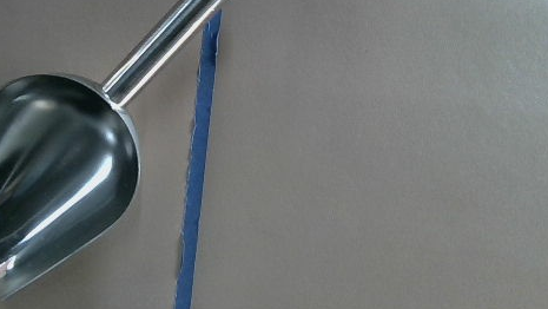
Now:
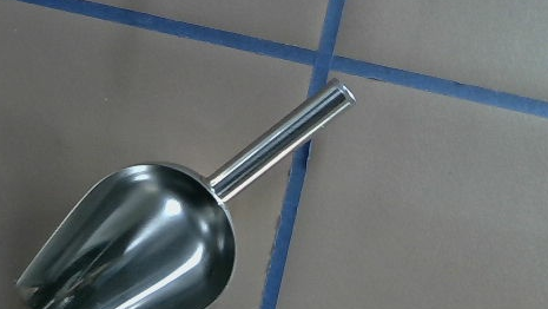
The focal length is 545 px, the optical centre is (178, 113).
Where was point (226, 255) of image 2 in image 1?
[133, 161]
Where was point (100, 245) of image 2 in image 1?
[0, 169]
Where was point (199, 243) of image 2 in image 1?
[107, 153]
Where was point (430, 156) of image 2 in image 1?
[344, 35]
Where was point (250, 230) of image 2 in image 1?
[165, 137]
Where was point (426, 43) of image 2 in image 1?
out of view
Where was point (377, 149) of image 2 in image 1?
[288, 35]
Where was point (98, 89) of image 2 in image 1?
out of view
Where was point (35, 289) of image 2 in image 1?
out of view
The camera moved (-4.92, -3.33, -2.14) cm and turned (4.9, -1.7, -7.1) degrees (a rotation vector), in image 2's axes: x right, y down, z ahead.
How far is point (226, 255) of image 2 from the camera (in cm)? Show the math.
Same point in image 1: (133, 161)
Lens distortion: small
With the camera's turn undone = (133, 161) rotated by (-4.9, 1.7, 7.1) degrees = (140, 203)
Disparity in x = 140 - 226 = -86 px
Pixels from centre = 140 - 178 = -38 px
Depth = (focal length * move right - pixels from centre * move ahead) / disparity = (545 * (-4.92) - (-38) * (-2.14)) / (-86) = (-2681.4 - 81.32) / (-86) = -2762.72 / (-86) = 32.1 cm
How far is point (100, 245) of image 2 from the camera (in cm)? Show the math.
Same point in image 1: (0, 169)
Lens distortion: small
With the camera's turn undone = (0, 169) rotated by (-4.9, 1.7, 7.1) degrees = (7, 194)
Disparity in x = 7 - 100 = -93 px
Pixels from centre = 7 - 178 = -171 px
Depth = (focal length * move right - pixels from centre * move ahead) / disparity = (545 * (-4.92) - (-171) * (-2.14)) / (-93) = (-2681.4 - 365.94) / (-93) = -3047.34 / (-93) = 32.8 cm
